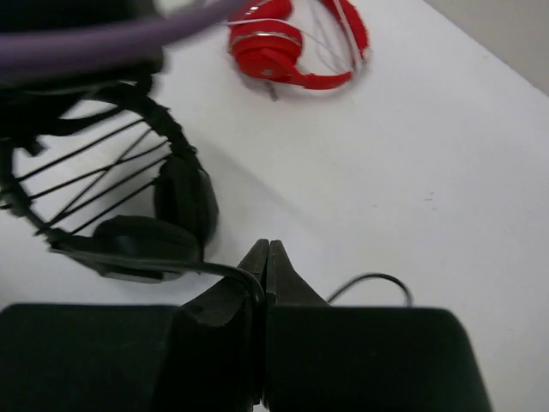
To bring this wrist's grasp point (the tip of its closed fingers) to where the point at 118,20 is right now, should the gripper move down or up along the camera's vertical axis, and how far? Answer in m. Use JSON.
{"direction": "up", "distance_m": 0.078}

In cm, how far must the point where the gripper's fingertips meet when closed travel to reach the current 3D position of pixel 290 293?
6.4

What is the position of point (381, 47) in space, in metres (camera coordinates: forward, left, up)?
(0.508, -0.151, 0.237)

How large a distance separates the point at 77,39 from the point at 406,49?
1.703 feet

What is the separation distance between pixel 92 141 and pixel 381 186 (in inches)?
14.30

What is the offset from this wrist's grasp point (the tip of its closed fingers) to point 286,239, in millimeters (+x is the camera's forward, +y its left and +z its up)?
(258, -11, -25)

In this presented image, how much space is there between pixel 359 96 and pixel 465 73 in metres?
0.194

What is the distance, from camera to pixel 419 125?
1.596 feet

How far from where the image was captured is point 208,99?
431 millimetres

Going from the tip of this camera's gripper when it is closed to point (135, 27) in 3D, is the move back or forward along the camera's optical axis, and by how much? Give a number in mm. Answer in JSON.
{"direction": "back", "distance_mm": 38}

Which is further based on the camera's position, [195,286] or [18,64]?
[195,286]

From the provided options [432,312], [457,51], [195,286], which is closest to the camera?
[432,312]

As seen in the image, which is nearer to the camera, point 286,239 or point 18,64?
point 18,64

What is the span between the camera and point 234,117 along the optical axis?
433 mm

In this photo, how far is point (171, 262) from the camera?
0.269 meters

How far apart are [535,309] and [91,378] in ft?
1.870

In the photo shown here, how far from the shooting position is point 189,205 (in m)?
0.315

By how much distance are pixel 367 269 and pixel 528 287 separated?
23.9 centimetres

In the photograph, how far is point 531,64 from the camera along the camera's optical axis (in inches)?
20.84

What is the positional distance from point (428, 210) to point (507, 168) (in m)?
0.158

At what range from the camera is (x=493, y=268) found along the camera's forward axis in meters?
0.454

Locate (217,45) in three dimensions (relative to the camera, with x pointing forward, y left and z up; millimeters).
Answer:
(453, 87, 213)

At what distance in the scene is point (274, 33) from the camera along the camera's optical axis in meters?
0.385

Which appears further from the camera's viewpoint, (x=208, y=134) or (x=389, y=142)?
(x=389, y=142)

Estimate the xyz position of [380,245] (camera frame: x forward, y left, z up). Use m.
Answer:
(0.429, -0.126, -0.054)

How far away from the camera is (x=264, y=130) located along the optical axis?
437 millimetres

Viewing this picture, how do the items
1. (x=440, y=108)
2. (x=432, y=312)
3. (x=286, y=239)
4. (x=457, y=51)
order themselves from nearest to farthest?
(x=432, y=312) < (x=286, y=239) < (x=440, y=108) < (x=457, y=51)
